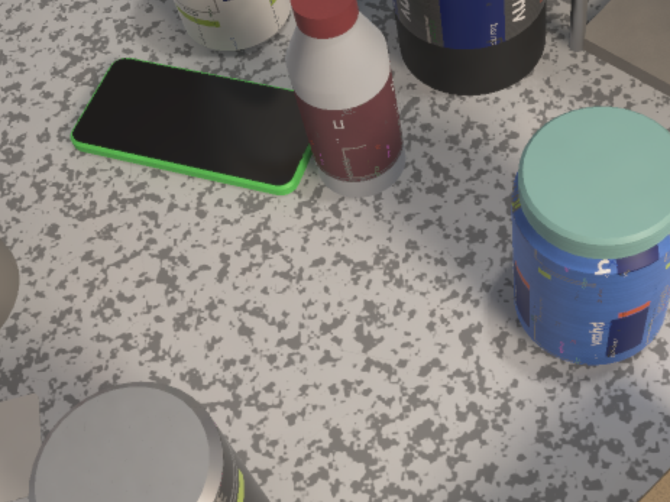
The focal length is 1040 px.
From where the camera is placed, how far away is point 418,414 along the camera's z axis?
50.3 centimetres

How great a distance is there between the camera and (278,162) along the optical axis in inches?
23.02

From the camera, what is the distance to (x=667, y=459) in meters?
0.47

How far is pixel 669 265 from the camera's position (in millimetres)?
433

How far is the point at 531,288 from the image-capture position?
0.46m

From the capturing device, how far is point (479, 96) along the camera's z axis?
1.960 ft

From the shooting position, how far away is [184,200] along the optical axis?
1.942 feet
